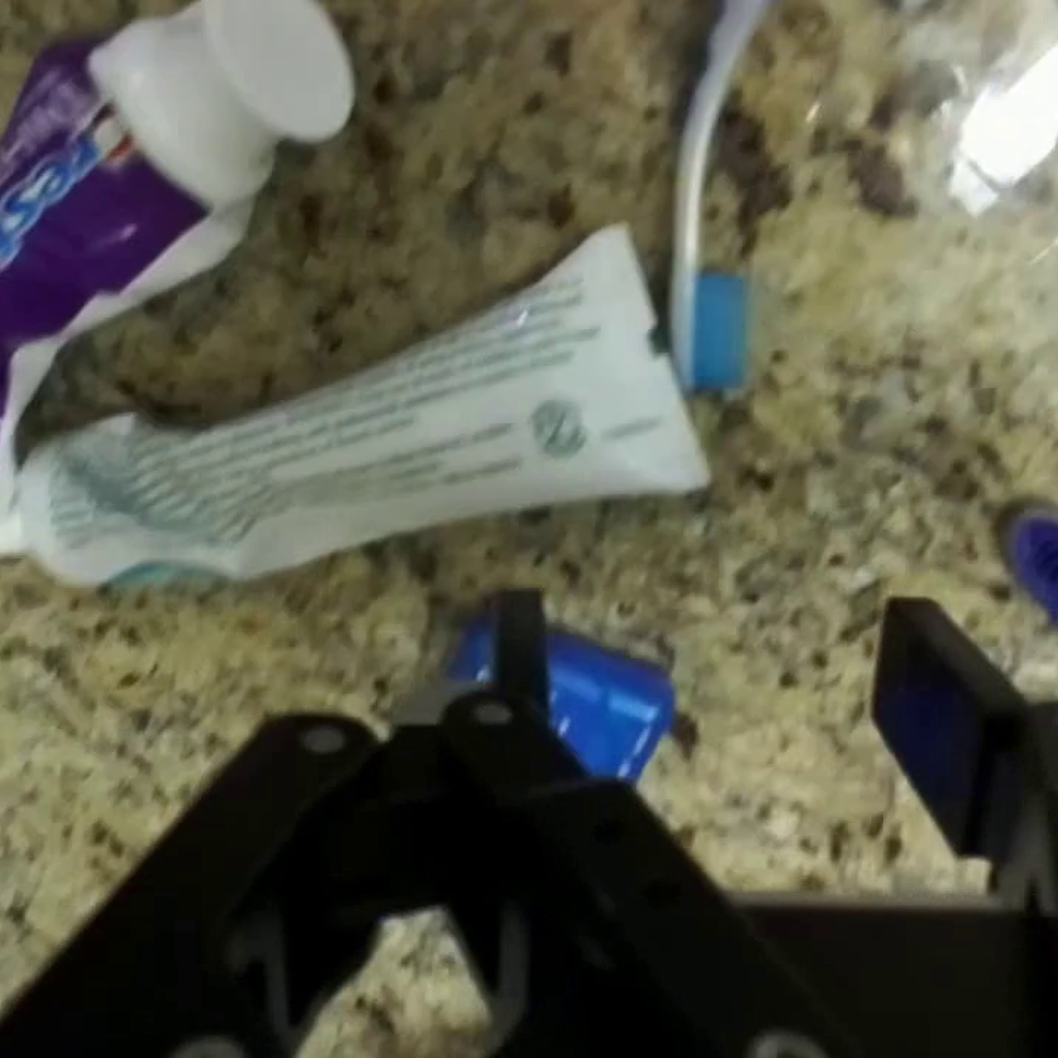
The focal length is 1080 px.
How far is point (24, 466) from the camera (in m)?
0.225
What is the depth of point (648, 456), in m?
0.212
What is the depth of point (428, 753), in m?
0.122
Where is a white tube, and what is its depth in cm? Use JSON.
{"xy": [526, 413], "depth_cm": 20.9}
